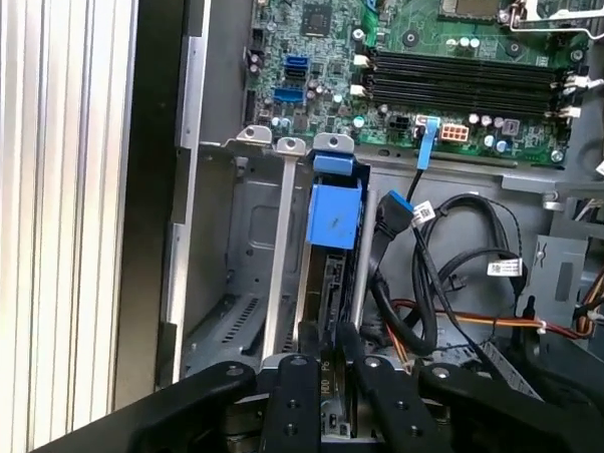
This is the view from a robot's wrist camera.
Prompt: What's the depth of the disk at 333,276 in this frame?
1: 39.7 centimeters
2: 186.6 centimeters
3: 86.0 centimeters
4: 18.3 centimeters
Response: 4

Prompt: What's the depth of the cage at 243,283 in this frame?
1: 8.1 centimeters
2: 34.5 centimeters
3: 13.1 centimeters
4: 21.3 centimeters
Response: 2

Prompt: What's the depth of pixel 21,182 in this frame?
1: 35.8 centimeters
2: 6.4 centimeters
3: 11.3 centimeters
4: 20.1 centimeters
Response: 1

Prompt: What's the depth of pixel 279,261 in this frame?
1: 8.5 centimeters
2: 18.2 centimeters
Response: 2

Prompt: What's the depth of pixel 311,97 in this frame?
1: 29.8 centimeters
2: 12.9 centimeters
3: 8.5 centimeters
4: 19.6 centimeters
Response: 1

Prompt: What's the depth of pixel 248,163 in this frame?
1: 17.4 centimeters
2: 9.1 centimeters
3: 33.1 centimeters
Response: 3

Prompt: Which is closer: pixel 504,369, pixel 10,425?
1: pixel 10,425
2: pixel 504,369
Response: 2

